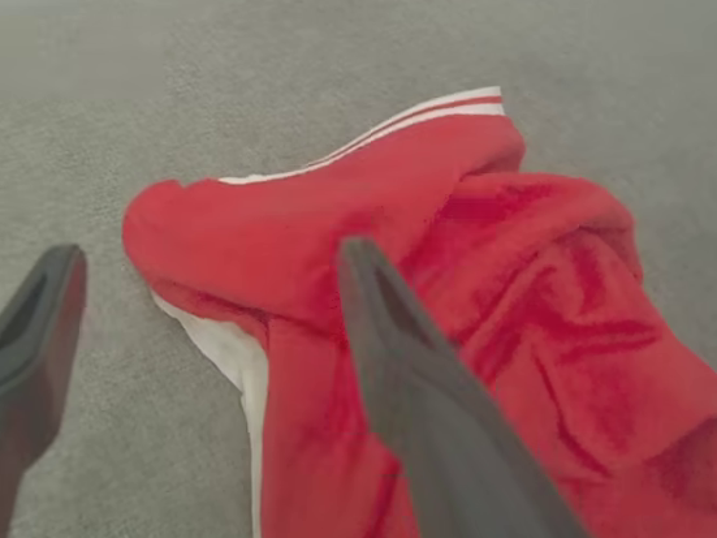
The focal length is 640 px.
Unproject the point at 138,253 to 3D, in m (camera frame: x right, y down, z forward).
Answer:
(-0.074, -0.005, 0.205)

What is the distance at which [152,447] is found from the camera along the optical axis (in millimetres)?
204

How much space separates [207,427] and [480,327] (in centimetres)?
9.7

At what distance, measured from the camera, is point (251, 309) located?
19.2cm

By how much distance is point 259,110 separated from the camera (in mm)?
312

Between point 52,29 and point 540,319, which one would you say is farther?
point 52,29

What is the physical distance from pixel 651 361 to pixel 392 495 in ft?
0.25

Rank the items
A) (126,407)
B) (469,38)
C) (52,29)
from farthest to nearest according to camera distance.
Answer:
(469,38), (52,29), (126,407)

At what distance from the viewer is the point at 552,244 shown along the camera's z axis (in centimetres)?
18.4

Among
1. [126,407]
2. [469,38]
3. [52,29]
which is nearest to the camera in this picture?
[126,407]

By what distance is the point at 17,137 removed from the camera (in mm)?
270

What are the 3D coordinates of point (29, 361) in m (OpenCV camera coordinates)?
(-0.040, 0.012, 0.074)

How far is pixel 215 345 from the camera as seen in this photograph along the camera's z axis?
0.741 ft

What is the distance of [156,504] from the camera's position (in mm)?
196

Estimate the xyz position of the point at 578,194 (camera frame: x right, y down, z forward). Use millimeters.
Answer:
(61, -22, 193)

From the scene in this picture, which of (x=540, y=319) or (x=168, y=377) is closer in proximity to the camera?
(x=540, y=319)

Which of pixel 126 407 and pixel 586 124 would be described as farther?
pixel 586 124

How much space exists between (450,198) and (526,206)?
21 mm

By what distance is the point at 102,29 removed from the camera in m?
0.34

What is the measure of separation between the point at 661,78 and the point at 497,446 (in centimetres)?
40.1

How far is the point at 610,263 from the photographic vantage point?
0.19 meters

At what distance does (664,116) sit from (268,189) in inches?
10.91

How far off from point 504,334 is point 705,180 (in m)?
0.23
